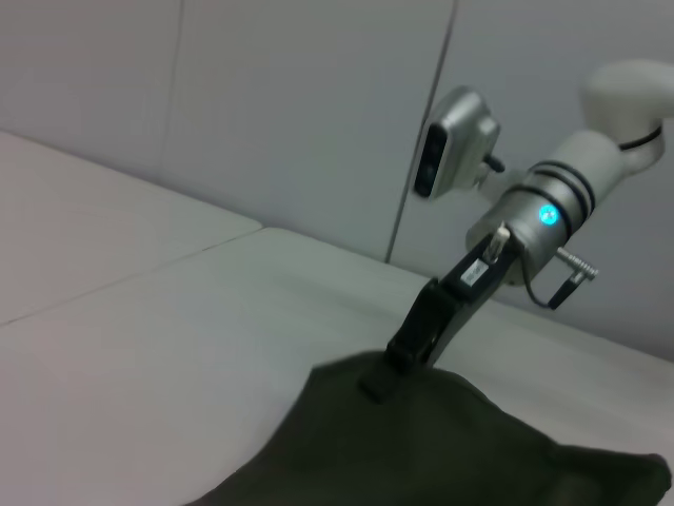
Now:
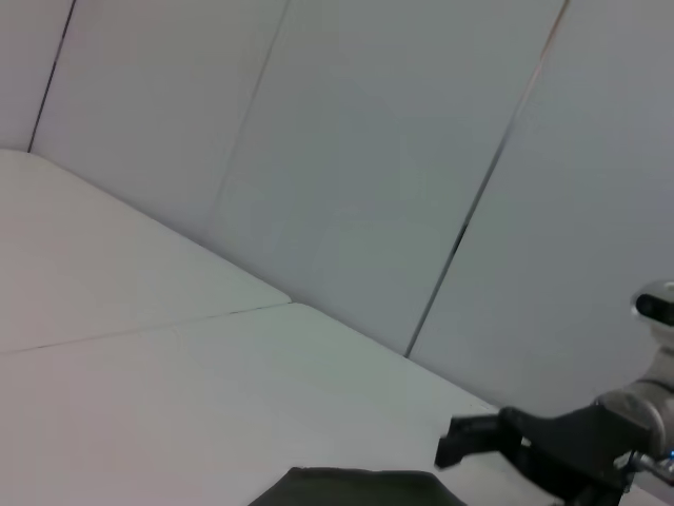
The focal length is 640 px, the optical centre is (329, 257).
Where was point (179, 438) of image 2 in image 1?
[169, 387]
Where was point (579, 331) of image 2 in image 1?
hidden
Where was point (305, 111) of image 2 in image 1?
[241, 24]
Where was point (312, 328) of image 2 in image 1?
[288, 251]
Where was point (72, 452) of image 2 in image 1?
[60, 423]
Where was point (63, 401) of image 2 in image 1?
[42, 372]
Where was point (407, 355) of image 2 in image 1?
[387, 261]
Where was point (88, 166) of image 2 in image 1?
[26, 121]
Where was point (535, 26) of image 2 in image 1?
out of view
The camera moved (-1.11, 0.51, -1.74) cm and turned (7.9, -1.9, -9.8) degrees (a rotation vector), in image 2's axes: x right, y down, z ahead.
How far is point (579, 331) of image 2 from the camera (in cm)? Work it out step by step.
Match in image 1: hidden, so can't triangulate
Depth by eye ≈ 78.3 cm
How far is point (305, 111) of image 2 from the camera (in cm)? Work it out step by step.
Match in image 1: (241, 24)
Lens distortion: small
With the camera's turn undone = (241, 24) rotated by (-7.9, 1.9, 9.8) degrees = (297, 111)
Parallax in x = 297 − 305 = -8 px, too small to triangulate
Depth by eye ≈ 90.2 cm
